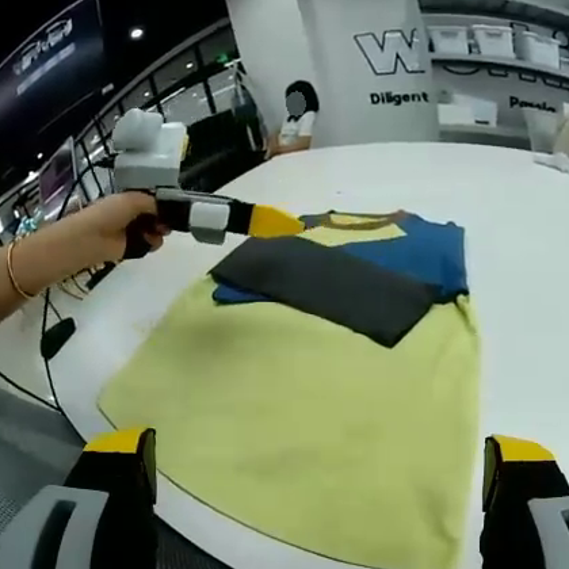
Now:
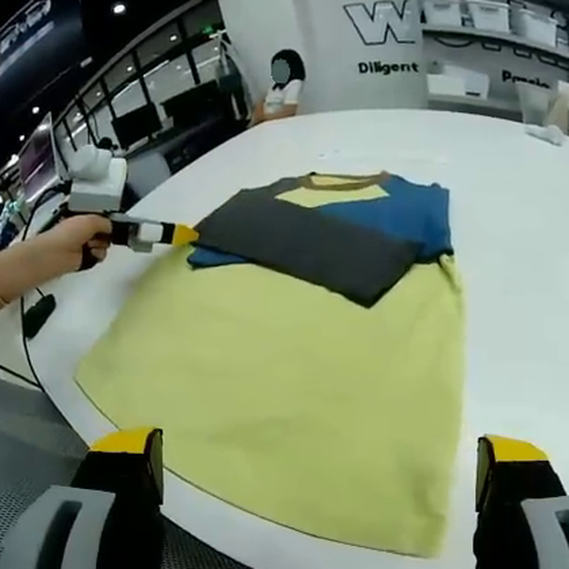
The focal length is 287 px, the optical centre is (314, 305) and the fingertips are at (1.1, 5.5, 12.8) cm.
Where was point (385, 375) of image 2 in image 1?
[405, 412]
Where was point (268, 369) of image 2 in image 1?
[293, 404]
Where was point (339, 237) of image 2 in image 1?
[360, 278]
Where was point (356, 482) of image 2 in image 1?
[375, 510]
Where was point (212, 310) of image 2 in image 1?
[237, 346]
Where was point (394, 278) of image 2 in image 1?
[414, 319]
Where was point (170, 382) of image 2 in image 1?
[194, 412]
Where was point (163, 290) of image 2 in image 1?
[187, 323]
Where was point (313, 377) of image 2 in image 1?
[336, 412]
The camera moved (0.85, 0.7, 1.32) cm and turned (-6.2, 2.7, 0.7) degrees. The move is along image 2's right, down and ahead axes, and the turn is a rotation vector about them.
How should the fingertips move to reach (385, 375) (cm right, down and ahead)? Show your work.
In image 1: (405, 412)
Lens distortion: too large to triangulate
Estimated depth ≈ 18.6 cm
Right of the camera ≈ 4.8 cm
Down from the camera ≈ 4.8 cm
Offset = (right, down, depth) − fingertips = (4.8, 4.8, 18.6) − (1.1, 5.5, 12.8) = (3.7, -0.7, 5.8) cm
If I closed now, would that point be between the fingertips? no
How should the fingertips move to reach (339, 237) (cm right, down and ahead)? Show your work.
In image 1: (360, 278)
Lens distortion: small
Without the rotation = (360, 278) rotated by (6.2, -2.7, -0.7) degrees = (346, 246)
Parallax in y = 246 − 237 = 9 px, too small to triangulate
Estimated depth ≈ 29.6 cm
Right of the camera ≈ 2.6 cm
Down from the camera ≈ -7.2 cm
Offset = (right, down, depth) − fingertips = (2.6, -7.2, 29.6) − (1.1, 5.5, 12.8) = (1.5, -12.7, 16.8) cm
If I closed now, would that point be between the fingertips? no
